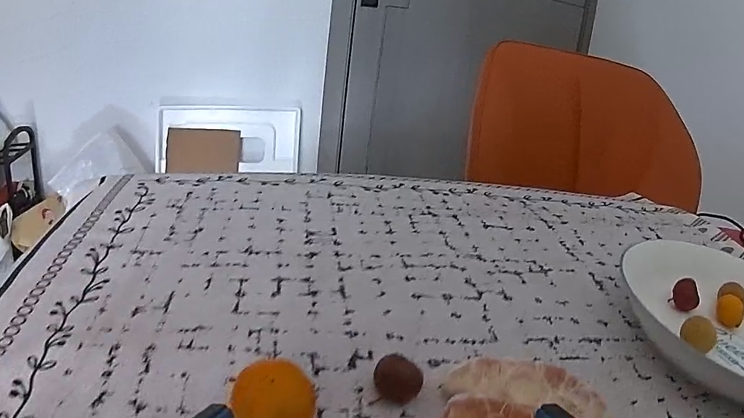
Between the claim that the dark small fruit at (398, 377) is further left than the orange at (274, 396) and the claim that the orange at (274, 396) is further left than the dark small fruit at (398, 377), which is correct, the second claim or the first claim?
Answer:
the second claim
Which would be the incorrect pick if the instruction was 'take the one on the right in this view', the orange at (274, 396) or the dark small fruit at (398, 377)?
Answer:
the orange
